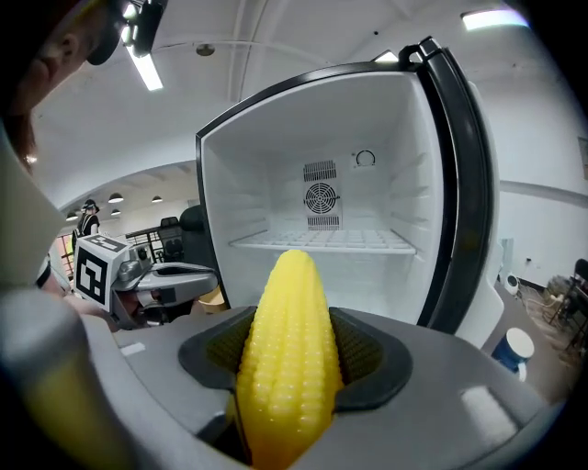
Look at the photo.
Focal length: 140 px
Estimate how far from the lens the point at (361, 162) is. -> 0.315 m
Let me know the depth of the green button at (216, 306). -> not in frame
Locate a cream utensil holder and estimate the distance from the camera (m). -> can't see any cream utensil holder
